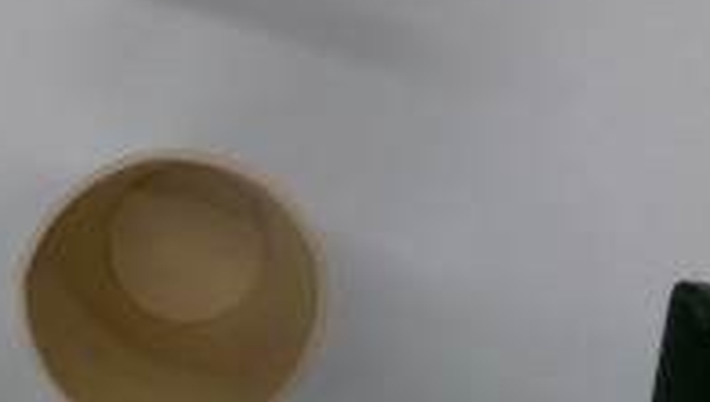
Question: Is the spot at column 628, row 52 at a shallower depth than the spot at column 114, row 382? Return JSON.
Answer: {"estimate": false}

